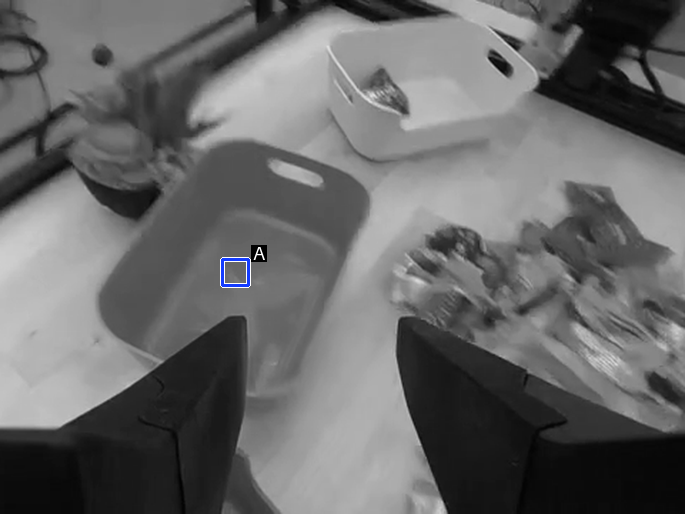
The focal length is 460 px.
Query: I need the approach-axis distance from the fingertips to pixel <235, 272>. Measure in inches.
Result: Roughly 11.0 inches
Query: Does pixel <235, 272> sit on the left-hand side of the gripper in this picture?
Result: Yes
